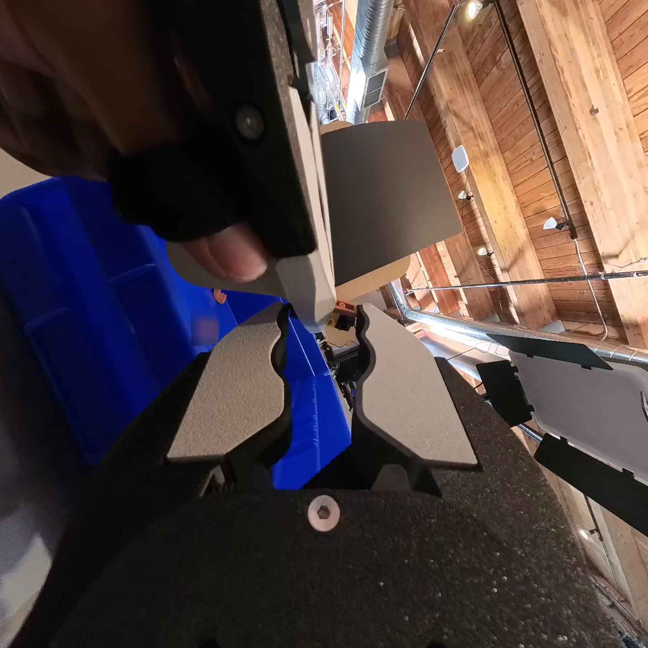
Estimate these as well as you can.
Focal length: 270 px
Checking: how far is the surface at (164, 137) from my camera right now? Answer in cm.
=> 6.0 centimetres
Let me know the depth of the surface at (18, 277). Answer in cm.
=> 13.9 centimetres
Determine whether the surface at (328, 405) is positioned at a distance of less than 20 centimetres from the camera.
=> no
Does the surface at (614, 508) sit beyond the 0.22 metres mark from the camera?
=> yes
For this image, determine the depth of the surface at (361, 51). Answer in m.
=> 3.445 metres
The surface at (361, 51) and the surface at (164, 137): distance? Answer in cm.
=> 483.7 centimetres
